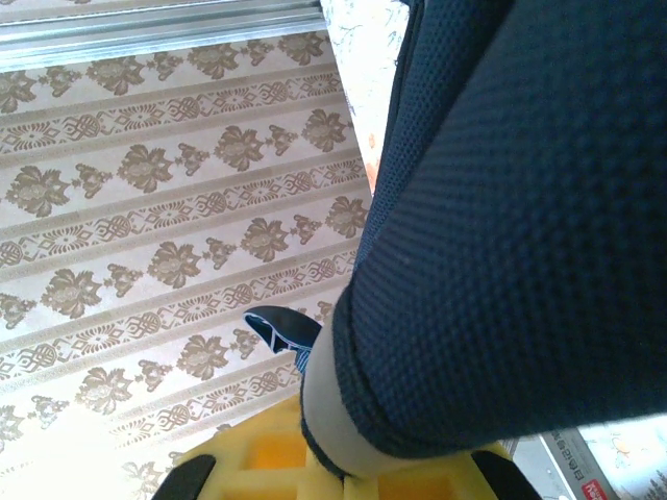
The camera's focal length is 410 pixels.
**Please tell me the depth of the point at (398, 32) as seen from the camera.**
40.4 cm

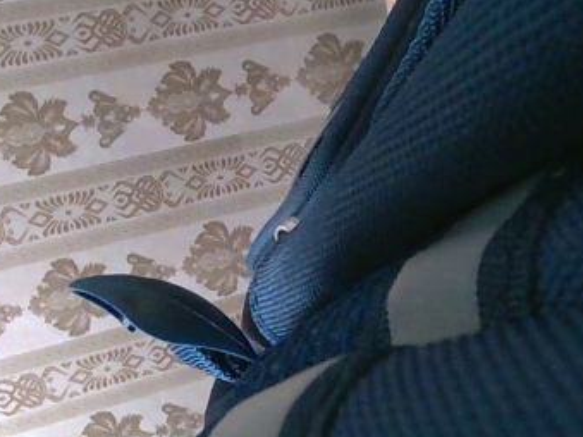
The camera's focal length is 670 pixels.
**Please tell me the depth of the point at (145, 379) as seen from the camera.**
58.8 cm

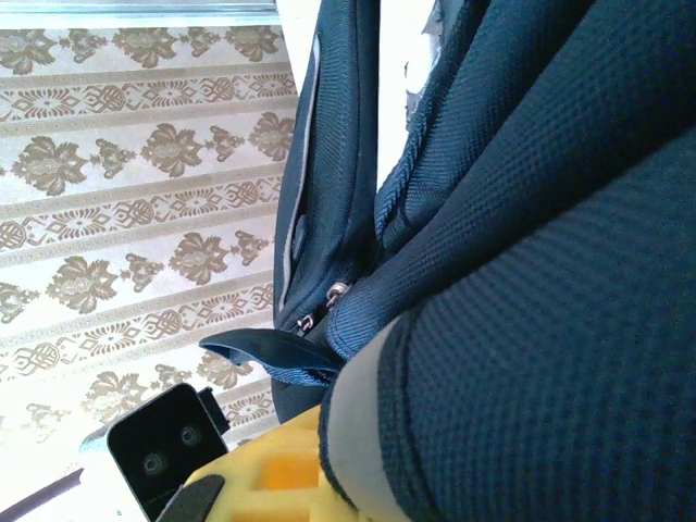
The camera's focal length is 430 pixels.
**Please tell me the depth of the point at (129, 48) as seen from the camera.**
51.9 cm

